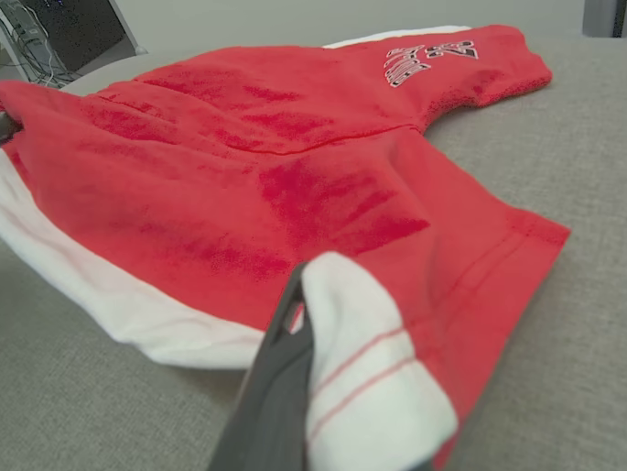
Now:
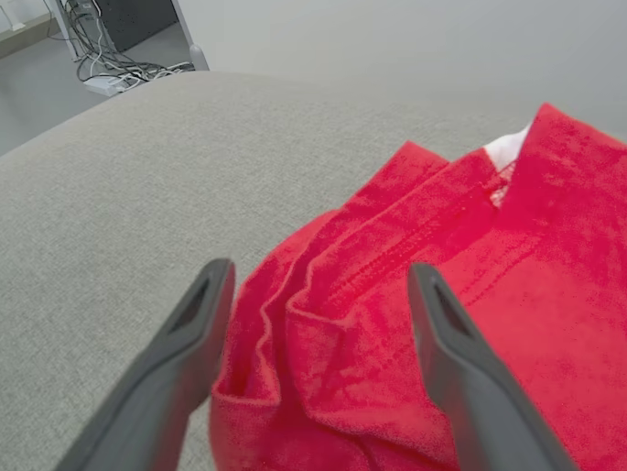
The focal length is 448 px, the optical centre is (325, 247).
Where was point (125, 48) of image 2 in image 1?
[78, 67]
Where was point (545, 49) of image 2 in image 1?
[433, 0]
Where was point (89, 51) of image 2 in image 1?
[41, 75]
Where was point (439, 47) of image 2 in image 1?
[350, 13]
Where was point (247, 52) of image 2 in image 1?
[188, 46]
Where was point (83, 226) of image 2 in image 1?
hidden
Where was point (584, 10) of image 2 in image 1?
out of view
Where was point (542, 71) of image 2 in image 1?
[435, 20]
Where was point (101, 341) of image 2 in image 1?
hidden
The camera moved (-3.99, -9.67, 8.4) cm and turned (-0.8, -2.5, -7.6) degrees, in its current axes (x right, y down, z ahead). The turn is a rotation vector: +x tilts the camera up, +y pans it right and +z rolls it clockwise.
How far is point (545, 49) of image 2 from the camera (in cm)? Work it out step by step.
In image 1: (433, 0)
Lens distortion: small
Without the rotation = (433, 0) rotated by (0.8, 2.5, 7.6) degrees = (488, 7)
Disparity in x = 488 − 545 = -57 px
Pixels from centre = 488 − 325 = 163 px
Depth = (focal length × move right − pixels from centre × move ahead) / disparity = (448 × (-3.99) − 163 × 8.4) / (-57) = (-1787.52 − 1369.2) / (-57) = -3156.72 / (-57) = 55.4 cm
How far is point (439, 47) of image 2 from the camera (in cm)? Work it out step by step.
In image 1: (350, 13)
Lens distortion: small
Without the rotation = (350, 13) rotated by (0.8, 2.5, 7.6) degrees = (401, 11)
Disparity in x = 401 − 439 = -38 px
Pixels from centre = 401 − 325 = 76 px
Depth = (focal length × move right − pixels from centre × move ahead) / disparity = (448 × (-3.99) − 76 × 8.4) / (-38) = (-1787.52 − 638.4) / (-38) = -2425.92 / (-38) = 63.8 cm
